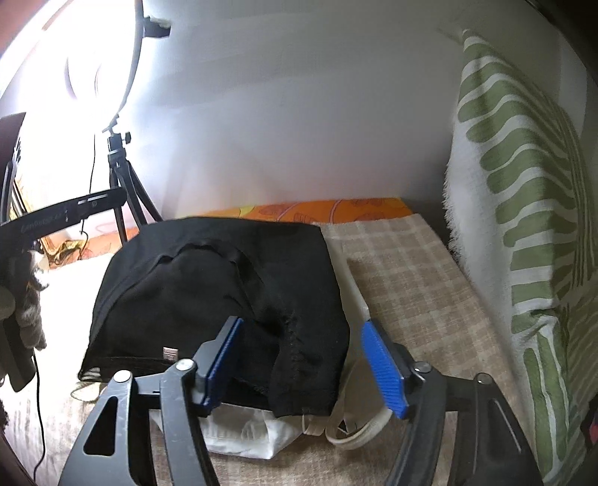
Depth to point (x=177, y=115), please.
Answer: 10.5 inches
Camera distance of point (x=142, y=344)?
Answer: 5.8 inches
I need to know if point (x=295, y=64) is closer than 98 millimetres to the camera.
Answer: nope
